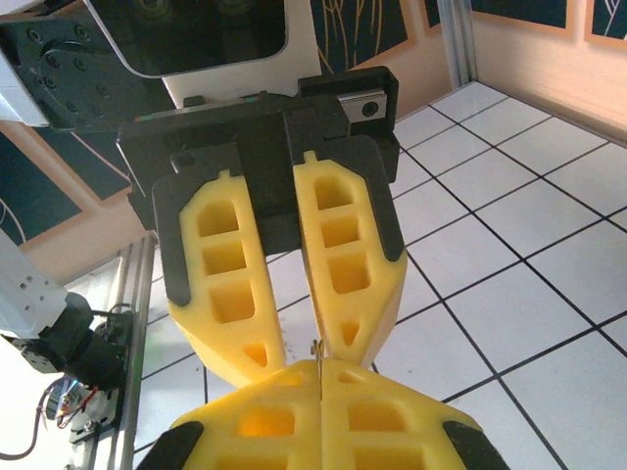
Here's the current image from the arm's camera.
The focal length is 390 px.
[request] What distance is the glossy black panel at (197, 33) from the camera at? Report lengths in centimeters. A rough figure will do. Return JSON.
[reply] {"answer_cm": 10}
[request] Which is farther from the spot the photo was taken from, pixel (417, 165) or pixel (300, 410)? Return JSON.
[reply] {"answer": "pixel (417, 165)"}
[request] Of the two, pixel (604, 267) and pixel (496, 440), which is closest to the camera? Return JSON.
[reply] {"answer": "pixel (496, 440)"}
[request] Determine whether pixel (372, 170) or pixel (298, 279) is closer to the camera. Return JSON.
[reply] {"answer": "pixel (372, 170)"}
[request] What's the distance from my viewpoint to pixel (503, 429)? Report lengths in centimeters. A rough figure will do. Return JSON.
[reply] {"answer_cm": 32}
